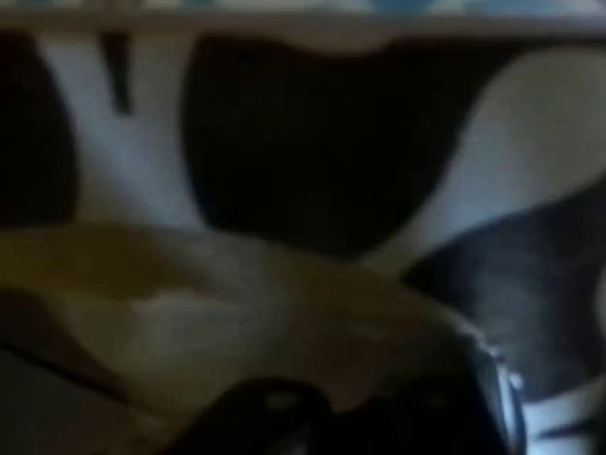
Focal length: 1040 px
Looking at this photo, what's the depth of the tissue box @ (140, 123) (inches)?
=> About 4.2 inches.
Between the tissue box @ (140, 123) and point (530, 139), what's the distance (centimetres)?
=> Close to 4.0 centimetres.
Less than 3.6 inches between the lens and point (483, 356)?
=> no
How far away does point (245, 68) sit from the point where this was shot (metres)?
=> Maybe 0.102 metres.
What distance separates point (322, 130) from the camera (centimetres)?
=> 10.6 centimetres.
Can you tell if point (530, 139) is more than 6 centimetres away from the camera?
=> yes
